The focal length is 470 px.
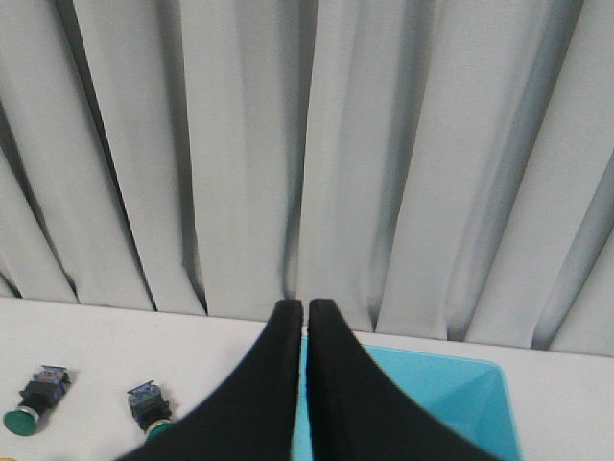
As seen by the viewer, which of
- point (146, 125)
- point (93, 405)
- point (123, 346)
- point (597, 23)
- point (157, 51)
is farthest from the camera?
point (123, 346)

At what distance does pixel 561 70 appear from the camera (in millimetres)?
430

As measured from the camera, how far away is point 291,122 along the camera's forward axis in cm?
49.2

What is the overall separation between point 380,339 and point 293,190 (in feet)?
0.858

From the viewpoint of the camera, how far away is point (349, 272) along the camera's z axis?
1.982 feet

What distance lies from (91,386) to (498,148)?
1.824 feet

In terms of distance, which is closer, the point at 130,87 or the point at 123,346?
the point at 130,87

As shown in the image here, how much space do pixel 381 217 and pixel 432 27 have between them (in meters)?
0.215

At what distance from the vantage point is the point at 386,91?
1.515ft

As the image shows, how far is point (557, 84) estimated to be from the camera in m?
0.437

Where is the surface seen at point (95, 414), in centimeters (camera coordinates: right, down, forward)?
(-24.8, 23.2, 56.7)

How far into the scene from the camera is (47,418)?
0.562 meters

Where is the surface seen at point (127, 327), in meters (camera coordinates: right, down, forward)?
(-0.254, 0.154, 0.681)

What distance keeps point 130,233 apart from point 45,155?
139mm

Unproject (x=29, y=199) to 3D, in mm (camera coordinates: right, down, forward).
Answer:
(-354, -26, 614)

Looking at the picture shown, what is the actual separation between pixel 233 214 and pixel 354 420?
493mm

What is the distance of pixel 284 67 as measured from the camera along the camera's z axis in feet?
1.498

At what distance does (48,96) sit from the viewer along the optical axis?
489 millimetres

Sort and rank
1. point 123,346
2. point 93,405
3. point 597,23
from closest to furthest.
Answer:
point 597,23
point 93,405
point 123,346

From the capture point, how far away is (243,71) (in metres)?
0.447

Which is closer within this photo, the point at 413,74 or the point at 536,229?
the point at 413,74

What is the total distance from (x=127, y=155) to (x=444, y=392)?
1.429 ft

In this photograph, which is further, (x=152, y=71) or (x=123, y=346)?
(x=123, y=346)
